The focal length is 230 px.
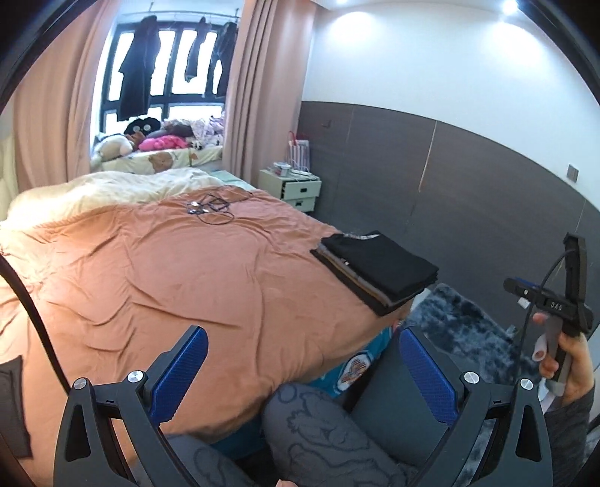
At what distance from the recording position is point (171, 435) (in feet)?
0.837

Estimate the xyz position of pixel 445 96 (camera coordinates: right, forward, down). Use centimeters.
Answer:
(92.5, 97.9, -105.0)

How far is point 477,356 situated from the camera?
37.19 inches

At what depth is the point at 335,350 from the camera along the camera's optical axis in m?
0.502

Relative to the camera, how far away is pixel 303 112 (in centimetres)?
184.9

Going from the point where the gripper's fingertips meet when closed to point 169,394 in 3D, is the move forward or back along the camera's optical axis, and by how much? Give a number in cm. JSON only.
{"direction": "back", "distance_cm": 6.1}

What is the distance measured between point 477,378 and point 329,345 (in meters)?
0.459

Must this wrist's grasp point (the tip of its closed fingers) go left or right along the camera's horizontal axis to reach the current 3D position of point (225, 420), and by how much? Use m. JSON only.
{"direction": "left", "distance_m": 0.131}

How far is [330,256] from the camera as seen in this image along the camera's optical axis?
73.6 centimetres

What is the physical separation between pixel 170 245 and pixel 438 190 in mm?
1496

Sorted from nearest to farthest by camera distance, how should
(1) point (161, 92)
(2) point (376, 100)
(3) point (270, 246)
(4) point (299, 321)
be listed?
(4) point (299, 321) < (3) point (270, 246) < (2) point (376, 100) < (1) point (161, 92)

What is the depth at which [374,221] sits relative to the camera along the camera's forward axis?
1.681m

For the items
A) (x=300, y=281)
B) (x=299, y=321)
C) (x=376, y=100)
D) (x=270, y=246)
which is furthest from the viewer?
(x=376, y=100)

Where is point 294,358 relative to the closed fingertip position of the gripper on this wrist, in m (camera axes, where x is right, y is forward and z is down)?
(-0.012, 0.322, 0.169)

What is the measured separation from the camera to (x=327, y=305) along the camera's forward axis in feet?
1.979

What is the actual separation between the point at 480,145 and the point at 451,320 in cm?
109.4

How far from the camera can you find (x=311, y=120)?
181.9 cm

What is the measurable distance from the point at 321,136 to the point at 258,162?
596 millimetres

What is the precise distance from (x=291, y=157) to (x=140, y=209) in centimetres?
136.8

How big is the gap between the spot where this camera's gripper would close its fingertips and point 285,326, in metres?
0.406

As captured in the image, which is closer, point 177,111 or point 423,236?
point 423,236

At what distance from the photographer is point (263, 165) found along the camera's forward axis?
74.55 inches

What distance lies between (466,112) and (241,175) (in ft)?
5.855

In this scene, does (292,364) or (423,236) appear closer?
(292,364)

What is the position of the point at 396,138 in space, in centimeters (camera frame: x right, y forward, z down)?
(66.4, 135.1, -84.9)

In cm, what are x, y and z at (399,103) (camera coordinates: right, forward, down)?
(68.7, 123.4, -109.5)
